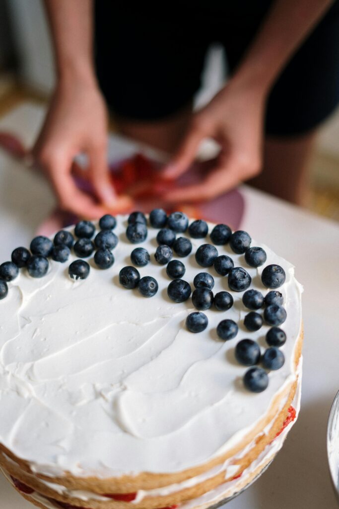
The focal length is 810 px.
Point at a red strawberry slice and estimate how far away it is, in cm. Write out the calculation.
Position in the image: (121, 496)
Opposite edges: (102, 495), (135, 497)
Size in pixels = √((135 - 102)² + (497 - 495)²) = 33 px
Actual size ≈ 2.0 cm
Depth = focal length · actual size / size in pixels = 810 · 2.0 / 33 = 49.1 cm
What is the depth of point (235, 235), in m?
0.580
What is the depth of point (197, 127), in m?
0.728
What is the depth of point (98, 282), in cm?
57.3
